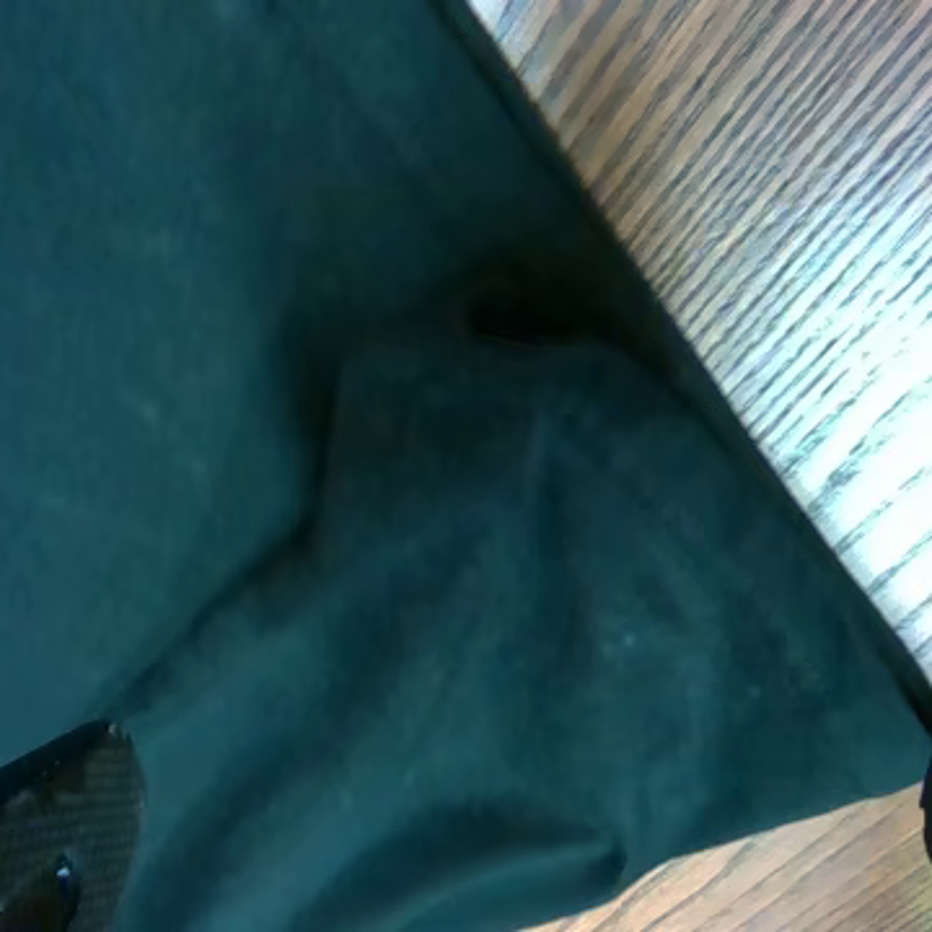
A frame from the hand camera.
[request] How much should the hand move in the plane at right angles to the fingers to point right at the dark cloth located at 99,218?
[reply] 70 millimetres to the left and 51 millimetres up, then it's aligned.
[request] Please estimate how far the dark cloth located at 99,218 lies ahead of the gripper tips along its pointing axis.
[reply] Roughly 67 millimetres.
